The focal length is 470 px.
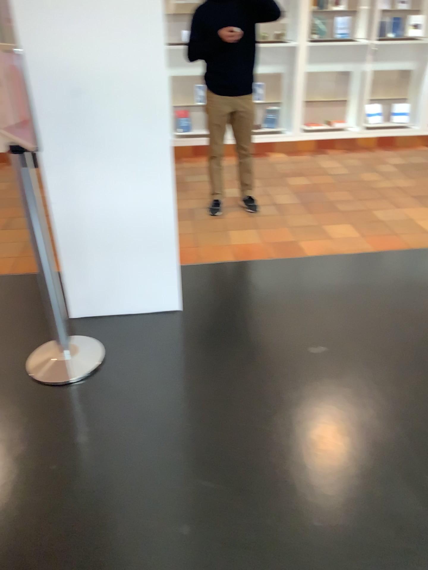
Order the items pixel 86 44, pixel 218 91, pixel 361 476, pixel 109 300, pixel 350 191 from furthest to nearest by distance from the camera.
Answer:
pixel 350 191
pixel 218 91
pixel 109 300
pixel 86 44
pixel 361 476

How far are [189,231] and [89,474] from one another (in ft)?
7.27

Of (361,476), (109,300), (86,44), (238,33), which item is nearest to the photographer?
(361,476)

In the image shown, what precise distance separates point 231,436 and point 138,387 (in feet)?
1.63

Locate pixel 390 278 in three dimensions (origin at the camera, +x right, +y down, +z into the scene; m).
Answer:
(1.11, 0.00, 2.95)

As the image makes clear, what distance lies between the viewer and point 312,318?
2.57 m

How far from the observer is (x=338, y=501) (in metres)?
1.60

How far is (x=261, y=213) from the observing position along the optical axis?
391 centimetres

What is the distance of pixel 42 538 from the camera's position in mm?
1496

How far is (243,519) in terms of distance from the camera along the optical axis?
155 centimetres

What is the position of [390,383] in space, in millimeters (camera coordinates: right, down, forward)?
(794, 468, 2117)

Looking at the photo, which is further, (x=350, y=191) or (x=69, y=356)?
(x=350, y=191)

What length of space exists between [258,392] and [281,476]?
44 cm

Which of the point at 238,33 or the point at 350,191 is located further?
the point at 350,191

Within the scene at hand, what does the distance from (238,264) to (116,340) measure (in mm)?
1048

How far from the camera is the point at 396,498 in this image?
1609mm

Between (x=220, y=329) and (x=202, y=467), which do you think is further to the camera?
(x=220, y=329)

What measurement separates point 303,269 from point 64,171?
5.25 ft

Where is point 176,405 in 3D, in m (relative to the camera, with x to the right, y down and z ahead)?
(-0.16, 0.54, 2.01)

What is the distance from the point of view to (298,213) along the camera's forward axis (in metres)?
3.90

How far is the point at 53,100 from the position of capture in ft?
6.76

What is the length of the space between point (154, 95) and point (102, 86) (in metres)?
0.22

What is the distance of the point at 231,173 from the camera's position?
471 centimetres
